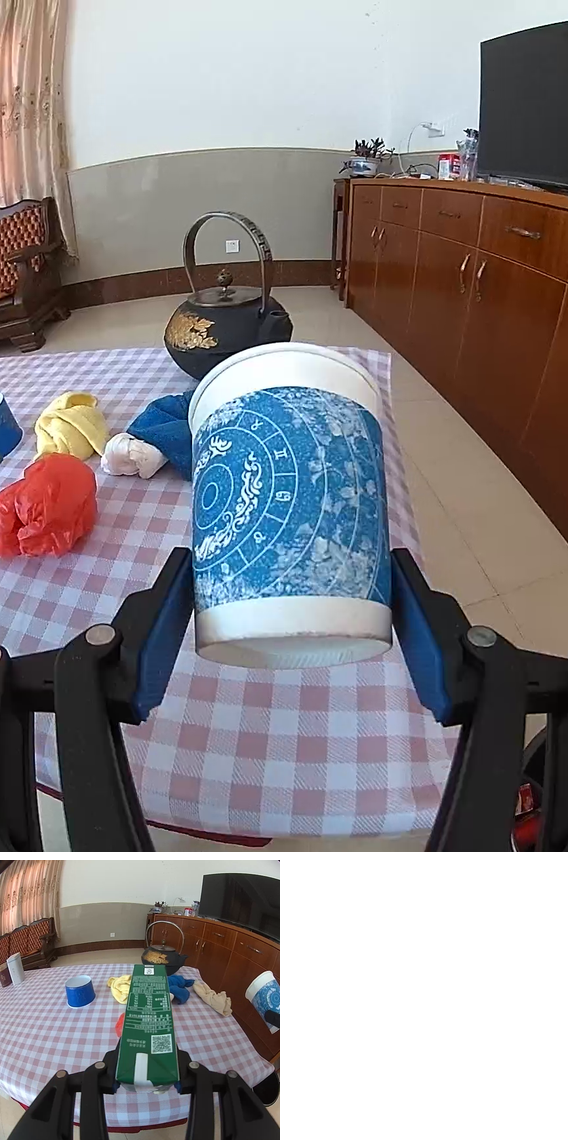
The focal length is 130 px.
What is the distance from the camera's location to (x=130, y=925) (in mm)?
2330

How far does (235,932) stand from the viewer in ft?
2.42

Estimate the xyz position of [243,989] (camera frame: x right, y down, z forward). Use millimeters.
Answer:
(792, -96, 777)

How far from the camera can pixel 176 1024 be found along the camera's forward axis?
0.27 meters

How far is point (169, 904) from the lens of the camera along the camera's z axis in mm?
2033

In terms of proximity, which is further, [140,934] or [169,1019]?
[140,934]

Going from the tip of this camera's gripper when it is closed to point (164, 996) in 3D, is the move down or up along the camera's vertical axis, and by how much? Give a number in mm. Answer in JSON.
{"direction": "up", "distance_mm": 45}

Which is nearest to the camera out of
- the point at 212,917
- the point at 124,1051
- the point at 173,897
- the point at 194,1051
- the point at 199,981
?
the point at 124,1051

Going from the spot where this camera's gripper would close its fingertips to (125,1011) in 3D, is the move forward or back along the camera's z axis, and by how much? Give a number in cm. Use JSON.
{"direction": "back", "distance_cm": 2.6}

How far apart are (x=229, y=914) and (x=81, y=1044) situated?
159.9 cm

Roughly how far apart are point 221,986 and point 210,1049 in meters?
1.01

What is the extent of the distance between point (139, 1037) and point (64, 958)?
2572mm

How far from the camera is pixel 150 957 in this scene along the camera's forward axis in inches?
16.43

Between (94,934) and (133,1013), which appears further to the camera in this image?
(94,934)

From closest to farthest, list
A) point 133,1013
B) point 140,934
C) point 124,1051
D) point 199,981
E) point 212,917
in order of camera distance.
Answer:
point 124,1051
point 133,1013
point 199,981
point 212,917
point 140,934

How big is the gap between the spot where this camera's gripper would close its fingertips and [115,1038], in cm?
11.7

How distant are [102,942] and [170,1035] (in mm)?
2662

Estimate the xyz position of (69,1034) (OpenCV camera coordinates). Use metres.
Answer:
(-0.139, 0.066, 0.227)

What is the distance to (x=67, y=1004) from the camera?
0.30 meters

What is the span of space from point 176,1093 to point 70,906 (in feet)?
9.18

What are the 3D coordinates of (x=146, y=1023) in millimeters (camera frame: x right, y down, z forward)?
(5, 17, 94)

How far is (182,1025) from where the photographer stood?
265 mm

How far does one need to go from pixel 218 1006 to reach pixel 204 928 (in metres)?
1.13

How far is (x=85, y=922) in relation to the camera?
79.66 inches

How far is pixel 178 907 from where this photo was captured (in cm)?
177.9

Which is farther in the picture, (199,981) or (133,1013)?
(199,981)

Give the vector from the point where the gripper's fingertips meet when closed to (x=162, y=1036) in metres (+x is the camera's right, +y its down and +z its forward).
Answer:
(0.010, -0.017, -0.043)
